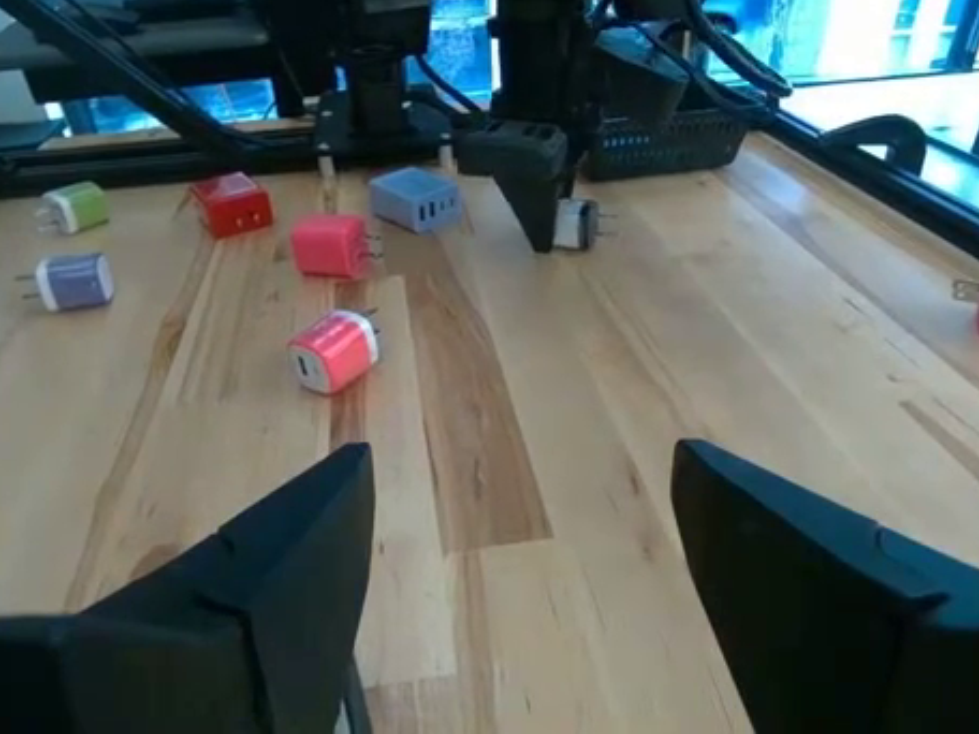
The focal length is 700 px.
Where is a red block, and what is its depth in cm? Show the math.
Position in the image: (235, 200)
Opposite edges: (200, 212), (267, 196)
Size in pixels = √((267 − 200)² + (212 − 196)²) = 69 px
Real size ≈ 4.9 cm
Distance from the camera = focal length × real size ÷ size in pixels = 700 × 4.9 ÷ 69 = 49.7 cm
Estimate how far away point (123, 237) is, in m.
0.528
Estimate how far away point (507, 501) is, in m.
0.288
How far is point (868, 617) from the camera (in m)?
0.063
